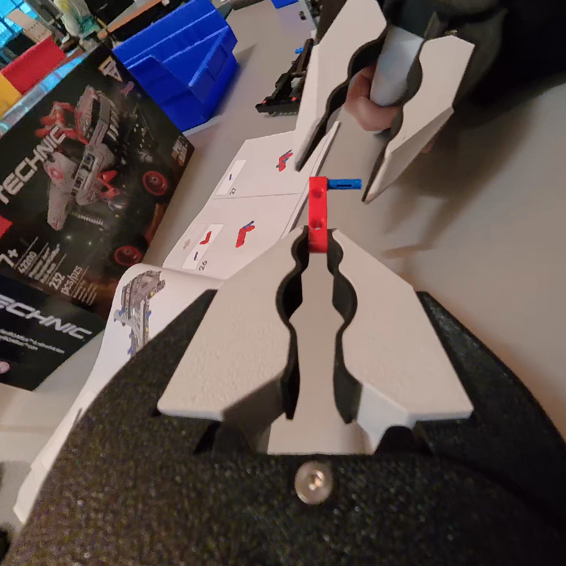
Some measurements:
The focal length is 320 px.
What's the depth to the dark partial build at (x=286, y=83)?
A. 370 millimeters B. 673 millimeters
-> A
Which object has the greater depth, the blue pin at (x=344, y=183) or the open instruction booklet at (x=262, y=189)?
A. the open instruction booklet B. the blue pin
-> A
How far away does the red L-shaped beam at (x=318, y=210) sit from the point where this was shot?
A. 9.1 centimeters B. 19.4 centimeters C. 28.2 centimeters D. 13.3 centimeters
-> D
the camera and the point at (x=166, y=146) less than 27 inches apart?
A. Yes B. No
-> A
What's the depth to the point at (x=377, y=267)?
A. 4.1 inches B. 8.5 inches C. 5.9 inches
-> A
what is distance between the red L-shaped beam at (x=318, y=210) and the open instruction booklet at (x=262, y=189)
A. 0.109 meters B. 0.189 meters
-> B
